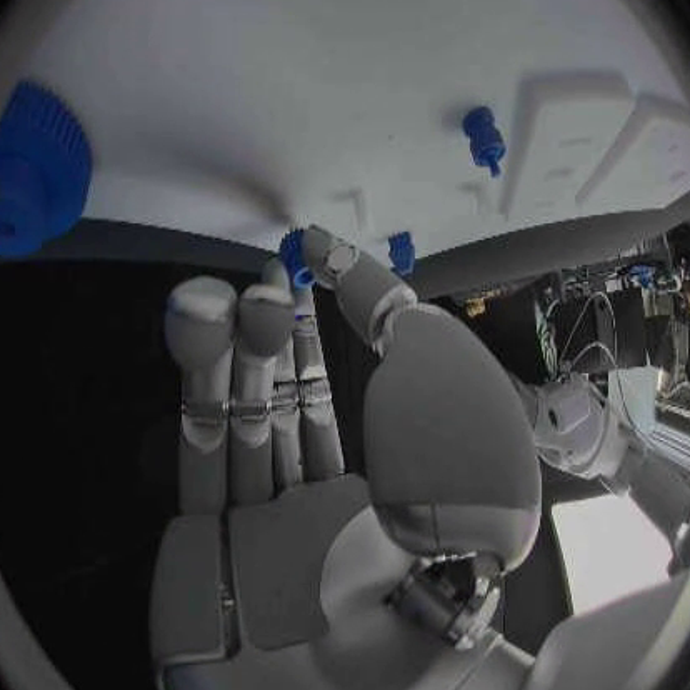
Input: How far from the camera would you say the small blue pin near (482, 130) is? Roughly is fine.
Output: The camera sees the small blue pin near (482, 130) at a depth of 6 cm.
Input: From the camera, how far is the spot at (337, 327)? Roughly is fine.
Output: The estimated depth of the spot at (337, 327) from the camera is 99 cm.
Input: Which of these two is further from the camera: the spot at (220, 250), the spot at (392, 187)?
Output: Measured from the camera, the farther of the spot at (220, 250) and the spot at (392, 187) is the spot at (220, 250).
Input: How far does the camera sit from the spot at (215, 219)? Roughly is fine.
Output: The z-distance from the camera to the spot at (215, 219) is 10 cm.
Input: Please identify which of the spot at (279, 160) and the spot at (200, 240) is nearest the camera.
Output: Measured from the camera, the closer of the spot at (279, 160) and the spot at (200, 240) is the spot at (279, 160).
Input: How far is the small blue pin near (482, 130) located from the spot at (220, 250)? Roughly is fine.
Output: The estimated distance from the spot at (220, 250) to the small blue pin near (482, 130) is 17 cm.
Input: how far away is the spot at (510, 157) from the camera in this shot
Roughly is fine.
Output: As far as I can tell, the spot at (510, 157) is 8 cm from the camera.
